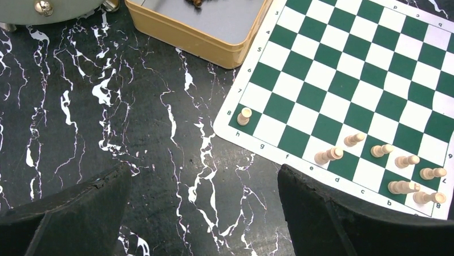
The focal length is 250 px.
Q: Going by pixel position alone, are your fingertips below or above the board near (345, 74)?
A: below
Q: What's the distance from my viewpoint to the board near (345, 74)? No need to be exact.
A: 37 centimeters
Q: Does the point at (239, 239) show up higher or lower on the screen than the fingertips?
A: lower
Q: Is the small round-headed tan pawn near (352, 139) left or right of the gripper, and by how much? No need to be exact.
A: right 20 centimeters
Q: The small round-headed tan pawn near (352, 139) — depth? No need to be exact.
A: 34 centimeters
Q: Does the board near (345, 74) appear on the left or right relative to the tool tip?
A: right
